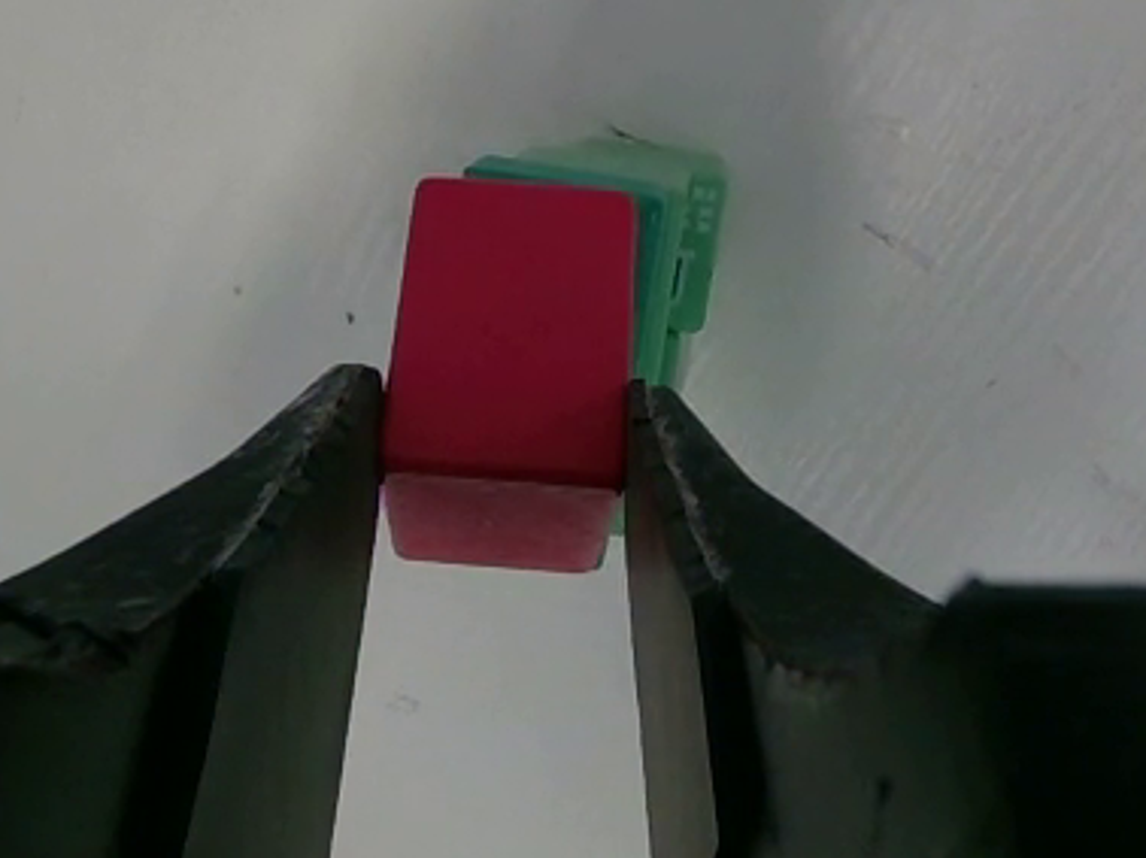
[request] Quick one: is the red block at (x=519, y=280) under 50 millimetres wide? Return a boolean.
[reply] True
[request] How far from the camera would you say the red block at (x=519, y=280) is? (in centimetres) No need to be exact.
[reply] 15 centimetres
